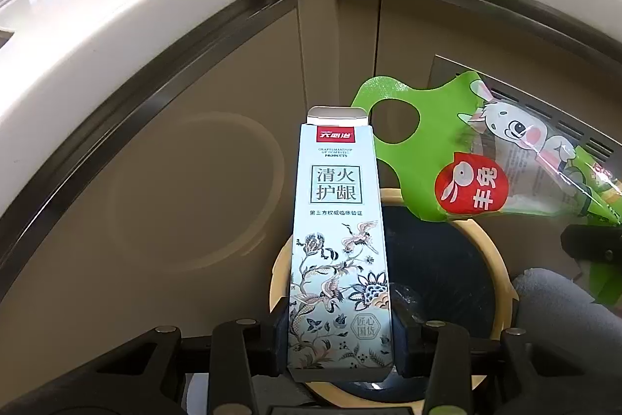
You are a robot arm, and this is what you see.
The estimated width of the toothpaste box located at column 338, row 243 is 3.7cm.
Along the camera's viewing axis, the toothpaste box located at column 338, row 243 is 14.3cm out.
